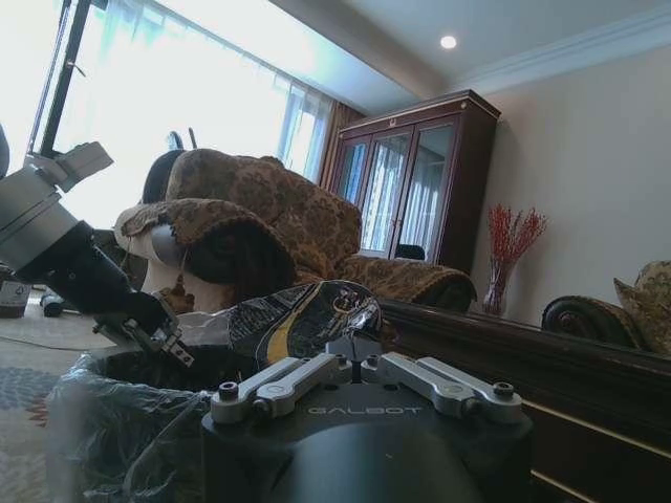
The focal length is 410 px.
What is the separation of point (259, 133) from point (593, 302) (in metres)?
3.074

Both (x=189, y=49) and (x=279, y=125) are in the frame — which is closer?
(x=189, y=49)

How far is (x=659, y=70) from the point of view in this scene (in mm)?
2400

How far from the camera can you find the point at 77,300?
34.4cm

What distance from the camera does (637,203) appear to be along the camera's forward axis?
7.700 feet

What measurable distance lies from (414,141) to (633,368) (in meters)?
3.037

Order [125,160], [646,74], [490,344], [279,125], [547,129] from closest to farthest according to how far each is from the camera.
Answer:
[490,344]
[646,74]
[547,129]
[125,160]
[279,125]

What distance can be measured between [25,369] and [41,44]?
8.247 feet

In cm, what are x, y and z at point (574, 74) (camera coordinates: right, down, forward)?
(169.4, -124.9, 280.8)

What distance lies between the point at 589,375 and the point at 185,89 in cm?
357.4

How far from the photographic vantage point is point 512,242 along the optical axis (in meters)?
2.777

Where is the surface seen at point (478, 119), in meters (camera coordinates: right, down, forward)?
(1.119, -1.015, 3.065)

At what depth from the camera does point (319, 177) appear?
4.171 m

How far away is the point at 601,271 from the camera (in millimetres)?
2424

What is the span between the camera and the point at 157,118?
3.268 metres

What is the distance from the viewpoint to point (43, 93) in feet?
9.329

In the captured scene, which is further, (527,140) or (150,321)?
(527,140)

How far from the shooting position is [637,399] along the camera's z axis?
19.40 inches

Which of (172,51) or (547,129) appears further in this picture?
(172,51)

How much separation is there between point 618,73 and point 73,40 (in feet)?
12.096

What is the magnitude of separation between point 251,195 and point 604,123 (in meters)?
2.327

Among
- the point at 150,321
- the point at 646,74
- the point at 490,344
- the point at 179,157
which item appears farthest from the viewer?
the point at 646,74

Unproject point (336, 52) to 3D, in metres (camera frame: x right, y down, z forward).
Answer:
(0.051, -1.616, 3.260)
